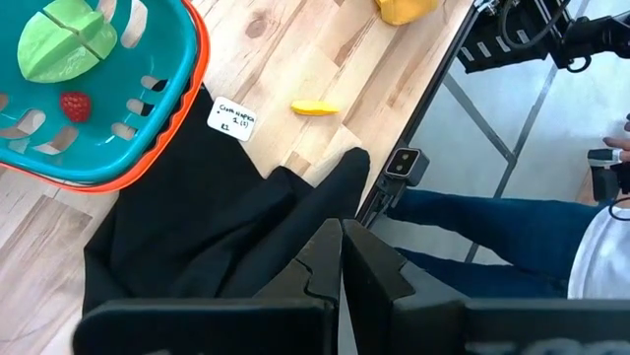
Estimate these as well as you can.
How many mm is the white tag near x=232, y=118 from the camera along each axis? The axes are x right, y up, z forward; give signed x, y, z. -> (-95, 69, 358)
